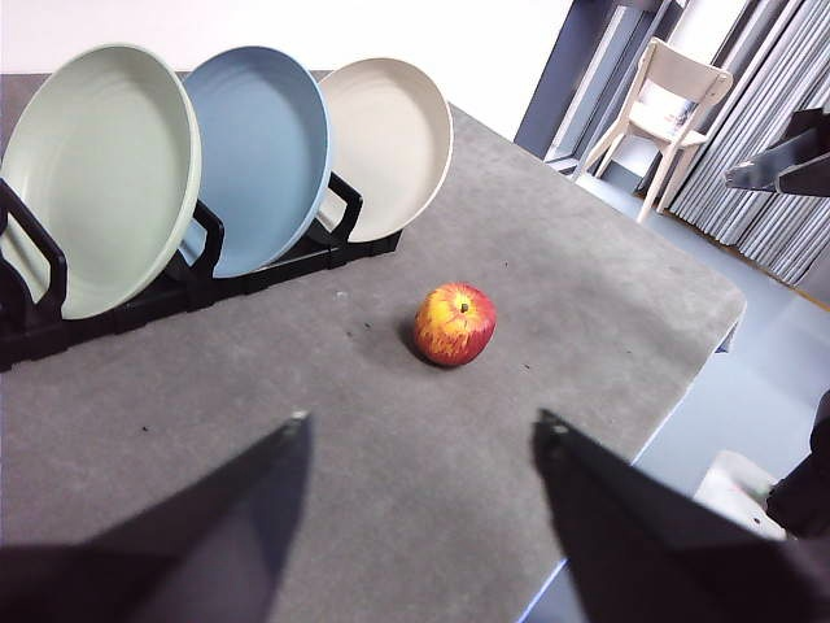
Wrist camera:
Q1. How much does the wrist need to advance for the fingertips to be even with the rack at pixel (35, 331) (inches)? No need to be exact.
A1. 10 in

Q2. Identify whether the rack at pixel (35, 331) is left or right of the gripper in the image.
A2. left

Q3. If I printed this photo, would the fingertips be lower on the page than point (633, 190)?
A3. yes

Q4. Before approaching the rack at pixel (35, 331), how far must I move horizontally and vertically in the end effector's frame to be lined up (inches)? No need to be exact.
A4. 10 in left, 3 in down

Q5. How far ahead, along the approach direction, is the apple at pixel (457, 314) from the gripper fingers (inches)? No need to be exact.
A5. 14 in

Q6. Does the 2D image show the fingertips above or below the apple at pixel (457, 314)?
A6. below

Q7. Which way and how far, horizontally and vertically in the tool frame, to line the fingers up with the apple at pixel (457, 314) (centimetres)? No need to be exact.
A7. 3 cm right, 11 cm down

